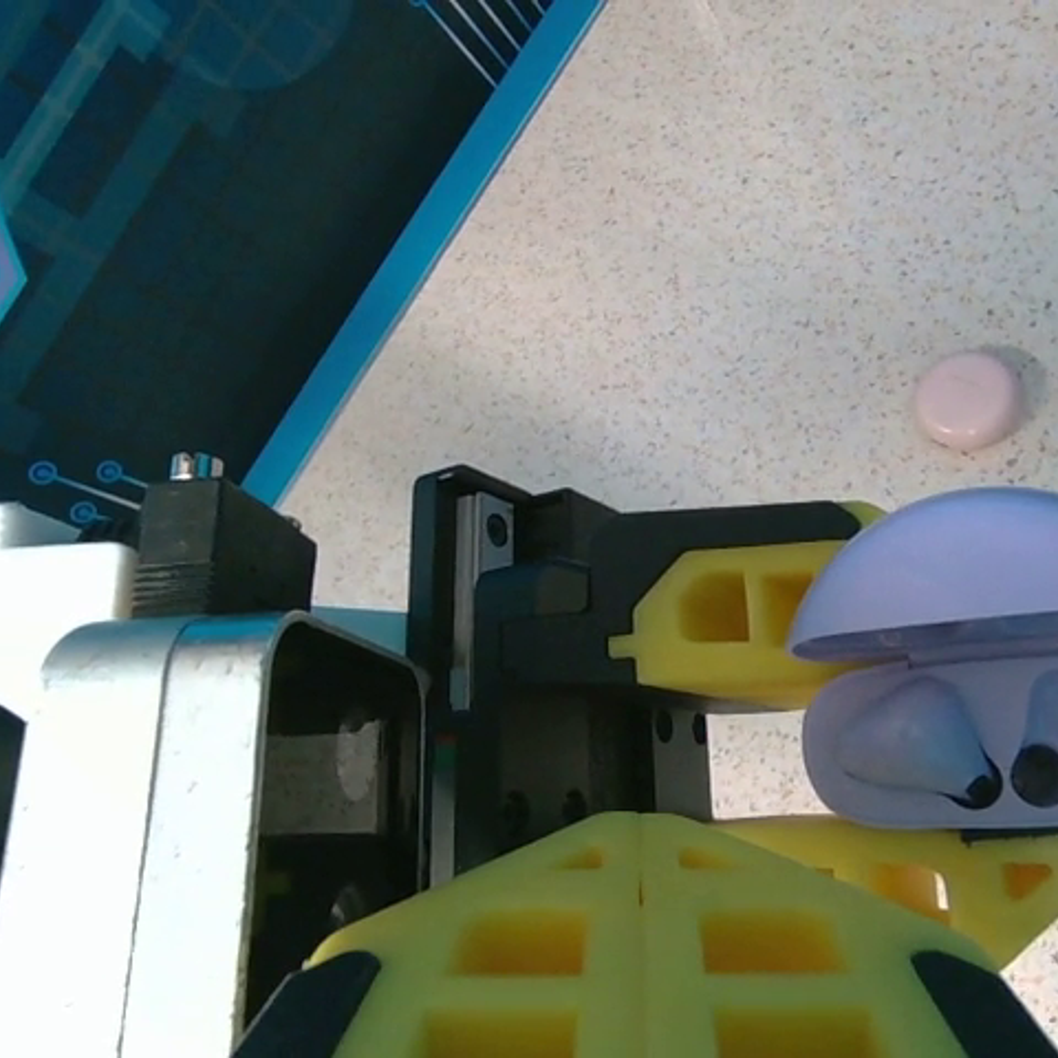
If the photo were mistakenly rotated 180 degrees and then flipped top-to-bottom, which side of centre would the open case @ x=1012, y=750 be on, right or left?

left

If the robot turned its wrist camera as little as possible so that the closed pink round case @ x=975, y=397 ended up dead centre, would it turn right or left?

right

